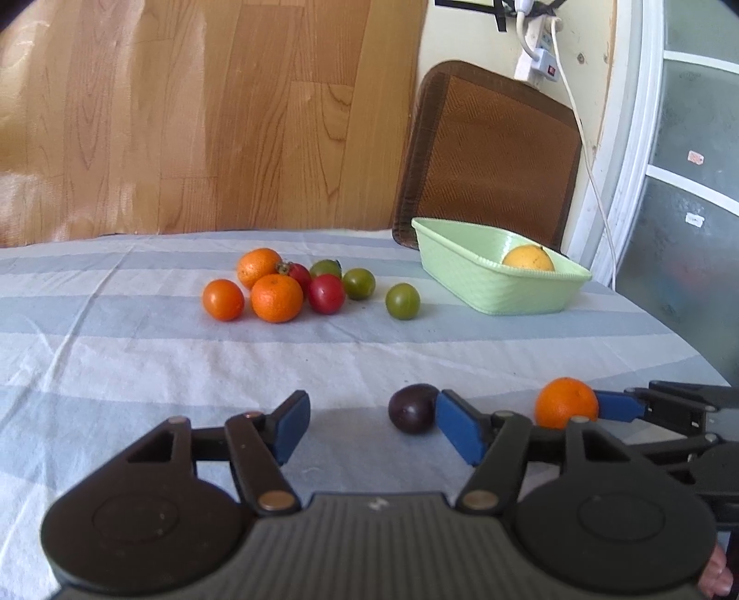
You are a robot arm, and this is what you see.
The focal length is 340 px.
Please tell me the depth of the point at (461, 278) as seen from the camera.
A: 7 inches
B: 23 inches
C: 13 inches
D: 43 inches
C: 13 inches
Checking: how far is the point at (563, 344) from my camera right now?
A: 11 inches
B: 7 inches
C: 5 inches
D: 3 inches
A: 11 inches
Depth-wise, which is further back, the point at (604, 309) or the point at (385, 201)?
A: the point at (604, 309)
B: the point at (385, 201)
B: the point at (385, 201)
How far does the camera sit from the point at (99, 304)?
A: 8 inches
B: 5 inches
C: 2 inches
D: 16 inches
A: 8 inches
